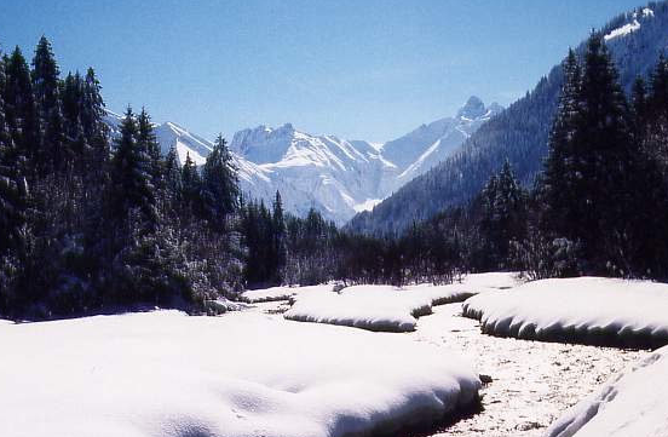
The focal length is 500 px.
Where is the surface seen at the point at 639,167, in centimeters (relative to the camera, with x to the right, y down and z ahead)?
(1894, -315, 3032)

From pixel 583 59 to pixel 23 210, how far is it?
3538 cm

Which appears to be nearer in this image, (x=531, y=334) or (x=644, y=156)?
(x=531, y=334)

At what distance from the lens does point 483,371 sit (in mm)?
13032

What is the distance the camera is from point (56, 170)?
3800 cm

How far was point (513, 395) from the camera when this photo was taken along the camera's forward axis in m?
10.8

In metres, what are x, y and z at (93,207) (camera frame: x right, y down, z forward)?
(-14.80, -0.69, 30.93)

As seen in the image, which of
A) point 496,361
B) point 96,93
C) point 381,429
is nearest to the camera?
point 381,429

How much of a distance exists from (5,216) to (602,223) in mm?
32845

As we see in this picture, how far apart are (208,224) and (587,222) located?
1397 inches

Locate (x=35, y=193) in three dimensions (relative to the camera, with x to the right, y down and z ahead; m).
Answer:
(-16.77, -1.44, 28.25)

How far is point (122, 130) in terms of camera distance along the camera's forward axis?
31984mm

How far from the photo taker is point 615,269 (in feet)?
97.3

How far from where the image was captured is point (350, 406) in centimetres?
838

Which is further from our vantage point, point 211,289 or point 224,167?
point 224,167

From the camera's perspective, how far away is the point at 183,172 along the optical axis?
63.5 m

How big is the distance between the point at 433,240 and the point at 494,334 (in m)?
58.2

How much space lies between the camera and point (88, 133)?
47751 millimetres

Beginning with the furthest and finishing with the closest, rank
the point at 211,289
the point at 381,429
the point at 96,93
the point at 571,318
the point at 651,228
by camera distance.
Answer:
the point at 96,93
the point at 211,289
the point at 651,228
the point at 571,318
the point at 381,429

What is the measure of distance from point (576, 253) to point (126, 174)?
2882 cm

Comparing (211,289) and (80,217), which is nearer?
(80,217)

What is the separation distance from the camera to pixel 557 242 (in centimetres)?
3199

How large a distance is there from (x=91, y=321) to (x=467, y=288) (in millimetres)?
29576
